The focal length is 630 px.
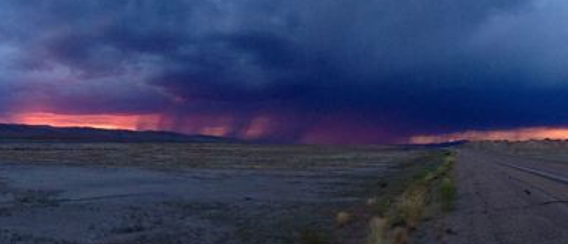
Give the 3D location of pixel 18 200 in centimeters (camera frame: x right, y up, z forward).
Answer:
(-1122, -331, 2666)

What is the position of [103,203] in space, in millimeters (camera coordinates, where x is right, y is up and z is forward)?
(-7639, -3431, 26633)

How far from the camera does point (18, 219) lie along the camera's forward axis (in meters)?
21.1

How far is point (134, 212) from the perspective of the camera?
24.1 m

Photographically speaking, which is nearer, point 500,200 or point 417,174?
point 500,200

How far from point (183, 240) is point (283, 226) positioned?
4082 millimetres

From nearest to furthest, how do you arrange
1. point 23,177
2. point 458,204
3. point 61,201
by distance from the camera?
point 458,204, point 61,201, point 23,177

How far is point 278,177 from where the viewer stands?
45191mm

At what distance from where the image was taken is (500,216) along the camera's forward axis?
58.0ft

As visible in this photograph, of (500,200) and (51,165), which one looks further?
(51,165)

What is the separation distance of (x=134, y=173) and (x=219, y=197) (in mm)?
16494

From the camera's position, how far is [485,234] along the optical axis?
14482 mm

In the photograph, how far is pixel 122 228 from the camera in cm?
2008

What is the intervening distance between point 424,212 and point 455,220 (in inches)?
97.0

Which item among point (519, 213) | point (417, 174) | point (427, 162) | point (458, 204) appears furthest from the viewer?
point (427, 162)

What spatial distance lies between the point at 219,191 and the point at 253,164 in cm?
3141

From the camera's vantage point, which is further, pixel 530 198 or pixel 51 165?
pixel 51 165

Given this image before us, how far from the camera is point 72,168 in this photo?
4868 cm

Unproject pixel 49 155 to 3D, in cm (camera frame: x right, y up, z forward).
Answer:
(-2778, -398, 7476)

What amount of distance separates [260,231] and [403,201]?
5.47m

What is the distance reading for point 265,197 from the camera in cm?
3121

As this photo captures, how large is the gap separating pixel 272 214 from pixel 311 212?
6.21 ft

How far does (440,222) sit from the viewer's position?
1752cm
